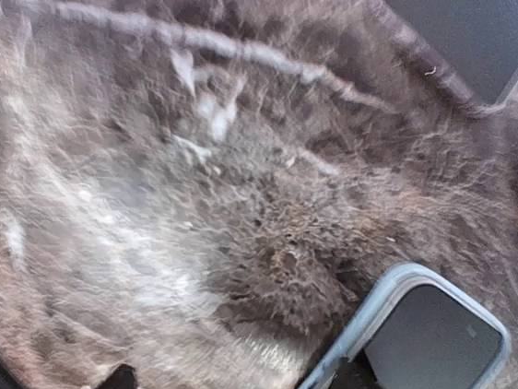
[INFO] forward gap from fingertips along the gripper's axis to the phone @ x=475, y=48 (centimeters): 5.3
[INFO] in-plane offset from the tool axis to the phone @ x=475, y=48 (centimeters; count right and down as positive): [+10.0, -11.3]
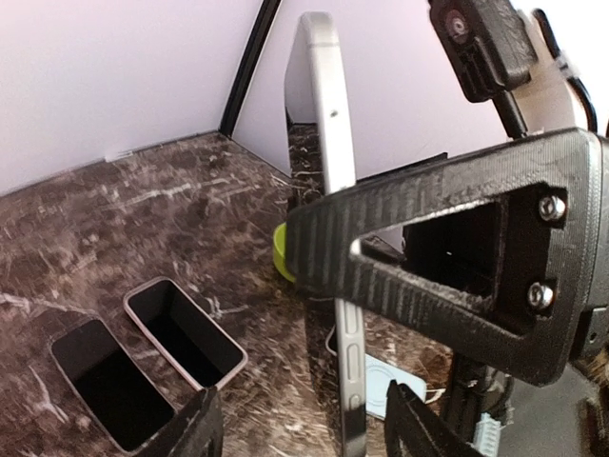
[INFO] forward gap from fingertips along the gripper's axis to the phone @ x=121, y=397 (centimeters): 10.7
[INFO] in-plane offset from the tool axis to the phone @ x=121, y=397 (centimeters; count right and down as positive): [-17.5, +16.8]
